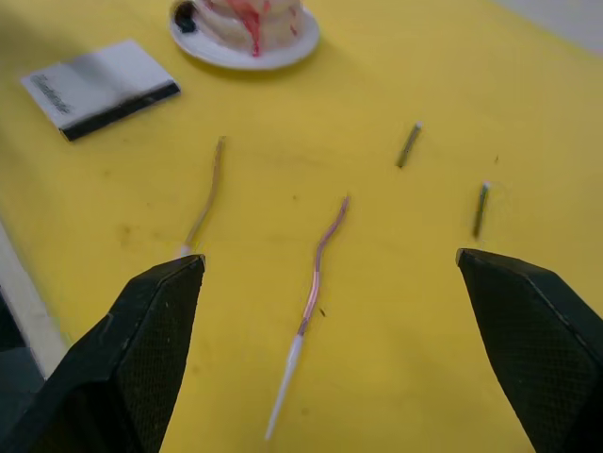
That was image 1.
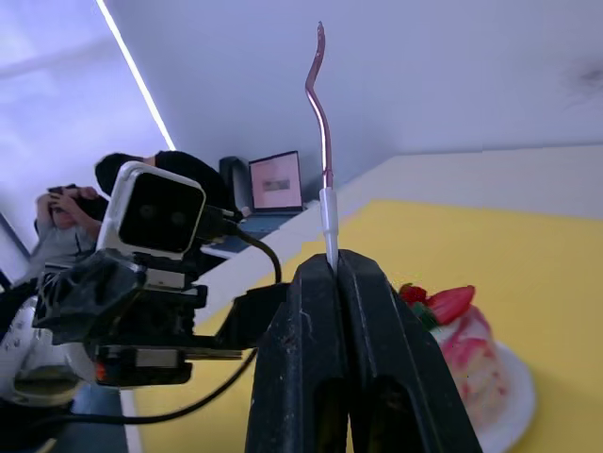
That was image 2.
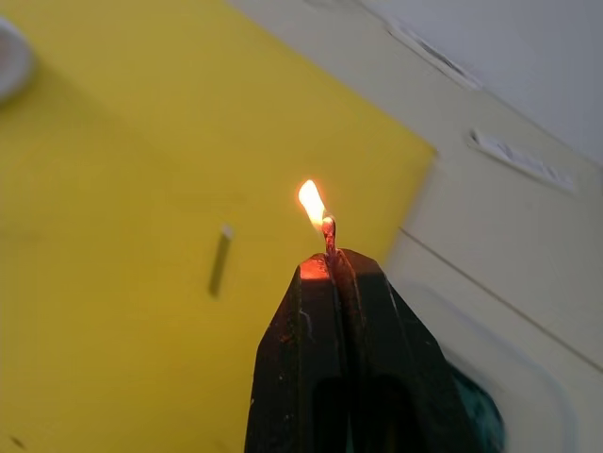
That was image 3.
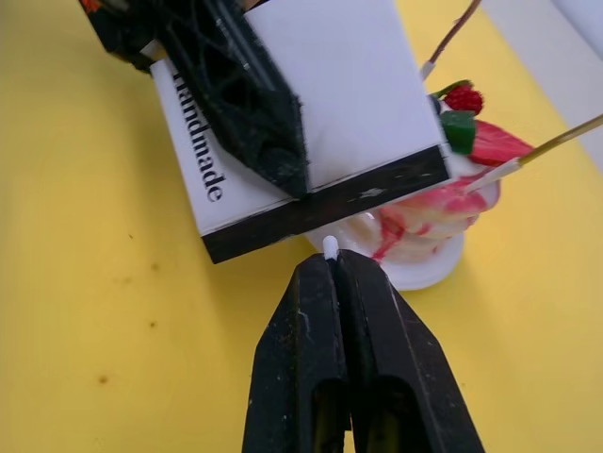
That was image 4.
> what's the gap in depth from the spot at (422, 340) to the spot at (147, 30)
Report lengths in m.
0.056 metres
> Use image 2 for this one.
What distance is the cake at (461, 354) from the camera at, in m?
0.225 metres
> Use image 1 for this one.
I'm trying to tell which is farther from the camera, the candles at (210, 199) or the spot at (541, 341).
the candles at (210, 199)
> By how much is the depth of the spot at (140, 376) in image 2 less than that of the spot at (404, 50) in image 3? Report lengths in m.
0.417 metres
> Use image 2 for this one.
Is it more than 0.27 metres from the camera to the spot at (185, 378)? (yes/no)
no
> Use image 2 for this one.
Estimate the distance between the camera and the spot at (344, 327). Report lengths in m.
0.072 metres
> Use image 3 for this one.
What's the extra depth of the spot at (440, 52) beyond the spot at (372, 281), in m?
0.538 metres
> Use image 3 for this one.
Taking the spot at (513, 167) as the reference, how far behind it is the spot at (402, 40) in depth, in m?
0.095 metres
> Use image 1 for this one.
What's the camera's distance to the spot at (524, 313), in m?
0.073 metres
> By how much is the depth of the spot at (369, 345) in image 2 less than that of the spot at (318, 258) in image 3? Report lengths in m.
0.028 metres
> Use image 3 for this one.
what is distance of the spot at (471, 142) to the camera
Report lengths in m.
0.502 metres
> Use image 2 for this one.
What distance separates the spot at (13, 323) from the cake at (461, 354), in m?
0.300 metres
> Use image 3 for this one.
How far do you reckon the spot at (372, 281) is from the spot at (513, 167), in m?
0.531 metres
